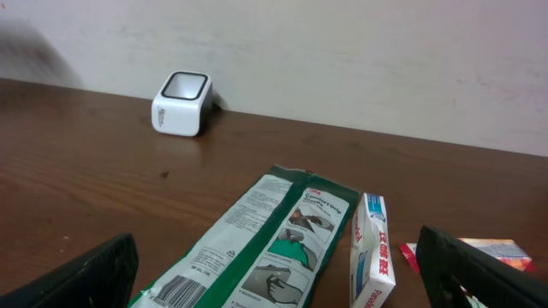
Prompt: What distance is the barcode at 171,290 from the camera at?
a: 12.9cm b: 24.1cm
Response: b

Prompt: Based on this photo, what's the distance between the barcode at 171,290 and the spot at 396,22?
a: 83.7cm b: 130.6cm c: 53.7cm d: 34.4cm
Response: c

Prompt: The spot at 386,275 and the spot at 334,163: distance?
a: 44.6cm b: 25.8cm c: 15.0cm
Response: b

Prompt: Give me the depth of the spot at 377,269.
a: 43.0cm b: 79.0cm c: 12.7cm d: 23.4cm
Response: d

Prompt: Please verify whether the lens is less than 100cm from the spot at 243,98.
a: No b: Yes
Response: b

